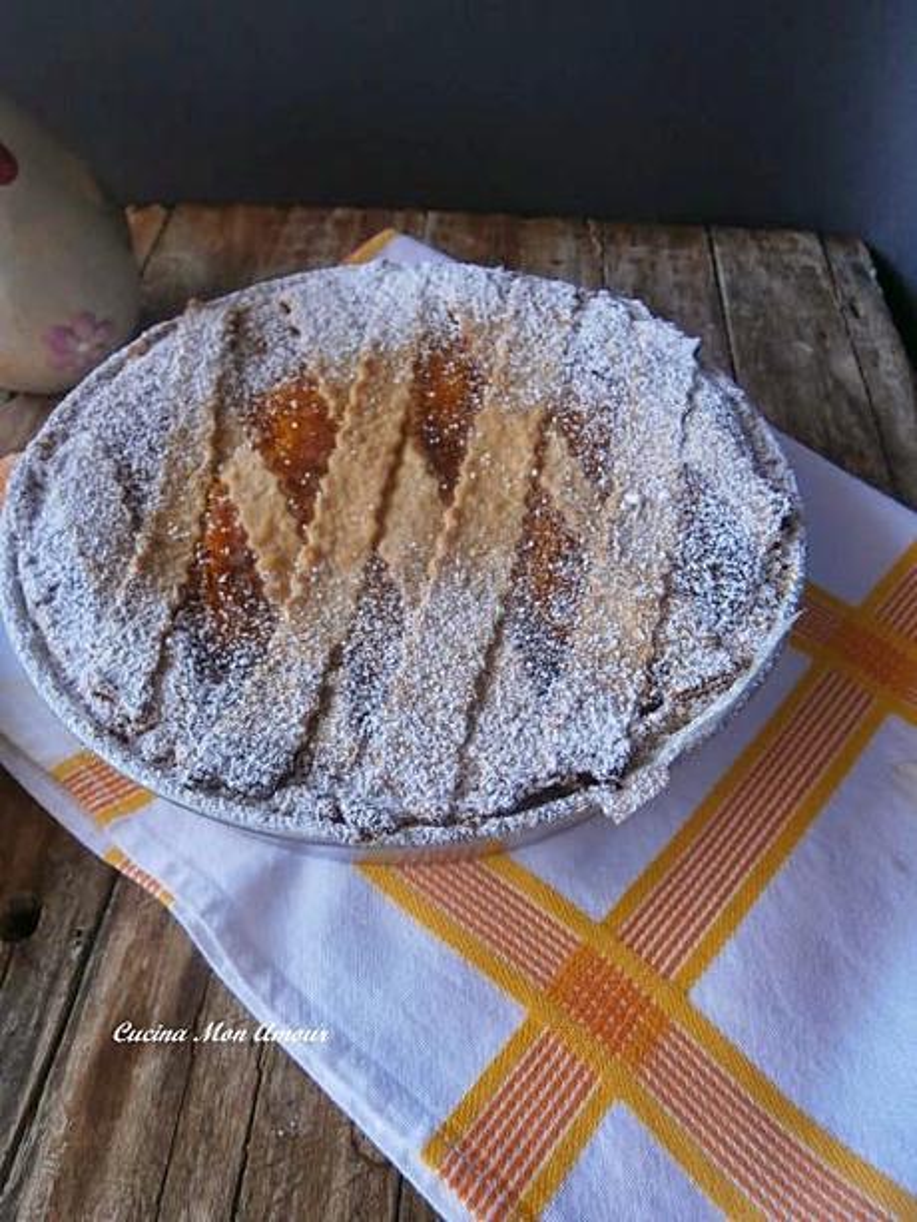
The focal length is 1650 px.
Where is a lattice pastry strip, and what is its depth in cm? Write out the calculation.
Location: (471, 571)
Opposite edges: (403, 802), (551, 288)
Size in the image = √((551 - 403)² + (802 - 288)²) = 535 px
Real size ≈ 17.0 cm
Distance from the camera = focal length · real size / size in the image = 1650 · 17.0 / 535 = 52.4 cm
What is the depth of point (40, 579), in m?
0.53
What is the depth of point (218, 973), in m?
0.52
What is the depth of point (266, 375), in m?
0.58
